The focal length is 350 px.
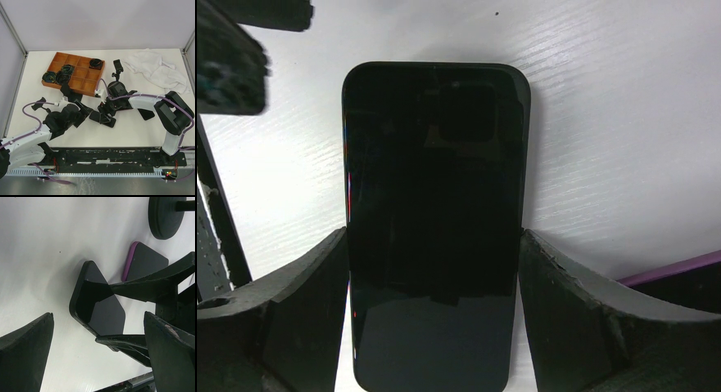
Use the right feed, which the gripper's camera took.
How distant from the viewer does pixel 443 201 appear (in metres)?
0.138

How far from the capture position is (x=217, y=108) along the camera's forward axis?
6.3cm

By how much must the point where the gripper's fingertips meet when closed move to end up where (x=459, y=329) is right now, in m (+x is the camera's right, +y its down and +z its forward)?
(0.010, 0.040, 0.003)

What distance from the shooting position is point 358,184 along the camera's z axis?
0.138 metres

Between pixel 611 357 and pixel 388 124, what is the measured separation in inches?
4.02

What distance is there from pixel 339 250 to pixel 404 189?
0.118ft

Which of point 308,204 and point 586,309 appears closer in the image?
point 586,309

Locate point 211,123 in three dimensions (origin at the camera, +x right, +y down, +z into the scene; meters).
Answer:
(-0.161, -0.048, 0.220)

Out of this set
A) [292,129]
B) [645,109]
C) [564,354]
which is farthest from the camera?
[292,129]

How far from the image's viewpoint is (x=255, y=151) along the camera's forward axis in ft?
0.682

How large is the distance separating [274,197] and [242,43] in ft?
0.548

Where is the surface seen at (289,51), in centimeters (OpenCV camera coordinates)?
(-9.3, -7.9, 18.8)

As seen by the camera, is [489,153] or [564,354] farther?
[489,153]

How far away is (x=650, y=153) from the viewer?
0.133 m

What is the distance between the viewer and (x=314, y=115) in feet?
0.615

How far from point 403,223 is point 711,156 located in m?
0.113

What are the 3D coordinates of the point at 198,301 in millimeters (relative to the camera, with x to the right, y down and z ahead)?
(-195, 79, 252)

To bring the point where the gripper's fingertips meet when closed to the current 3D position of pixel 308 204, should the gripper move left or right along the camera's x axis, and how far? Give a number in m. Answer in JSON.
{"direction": "left", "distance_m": 0.076}

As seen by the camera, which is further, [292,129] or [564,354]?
[292,129]

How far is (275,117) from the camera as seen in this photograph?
19.8 centimetres

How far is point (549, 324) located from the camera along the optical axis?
0.101 metres

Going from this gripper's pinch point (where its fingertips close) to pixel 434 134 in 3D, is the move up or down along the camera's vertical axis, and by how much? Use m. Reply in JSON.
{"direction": "up", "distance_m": 0.040}

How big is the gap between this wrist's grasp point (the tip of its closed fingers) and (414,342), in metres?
0.049

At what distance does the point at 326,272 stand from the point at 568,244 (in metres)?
0.095

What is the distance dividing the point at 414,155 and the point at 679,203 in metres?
0.098

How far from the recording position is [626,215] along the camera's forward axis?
0.454 ft

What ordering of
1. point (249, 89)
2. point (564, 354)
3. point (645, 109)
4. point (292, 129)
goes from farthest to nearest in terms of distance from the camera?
point (292, 129) → point (645, 109) → point (564, 354) → point (249, 89)
